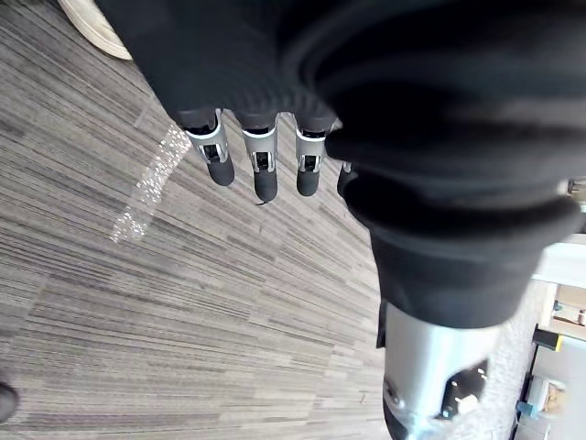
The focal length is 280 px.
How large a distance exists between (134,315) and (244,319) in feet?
0.94

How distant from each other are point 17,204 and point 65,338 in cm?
24.2

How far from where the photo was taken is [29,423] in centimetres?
47.2

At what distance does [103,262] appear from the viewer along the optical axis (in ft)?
1.66

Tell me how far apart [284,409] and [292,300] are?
0.42 m

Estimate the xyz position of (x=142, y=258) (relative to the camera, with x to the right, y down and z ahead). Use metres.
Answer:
(-0.315, 0.055, 0.553)

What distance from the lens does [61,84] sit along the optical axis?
16.51 inches

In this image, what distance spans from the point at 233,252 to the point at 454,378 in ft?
2.05

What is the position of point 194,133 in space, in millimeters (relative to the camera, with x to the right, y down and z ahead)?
(-57, -53, 149)

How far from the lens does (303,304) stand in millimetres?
938

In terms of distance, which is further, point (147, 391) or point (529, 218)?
point (147, 391)

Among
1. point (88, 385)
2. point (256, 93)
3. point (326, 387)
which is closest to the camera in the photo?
point (256, 93)

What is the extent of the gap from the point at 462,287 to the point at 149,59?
0.10 meters

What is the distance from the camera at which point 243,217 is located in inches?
27.46

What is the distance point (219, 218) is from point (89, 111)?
0.994 feet

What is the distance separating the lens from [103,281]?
514mm

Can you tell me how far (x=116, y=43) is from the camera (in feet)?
1.45

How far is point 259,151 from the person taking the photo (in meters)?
0.17

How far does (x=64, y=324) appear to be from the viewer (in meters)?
0.48

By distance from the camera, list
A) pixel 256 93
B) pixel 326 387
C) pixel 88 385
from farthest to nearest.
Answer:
pixel 326 387, pixel 88 385, pixel 256 93

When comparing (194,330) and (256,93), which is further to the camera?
(194,330)

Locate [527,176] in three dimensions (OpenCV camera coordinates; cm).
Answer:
(4.2, -1.0, 5.1)

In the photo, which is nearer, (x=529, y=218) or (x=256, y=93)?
(x=529, y=218)
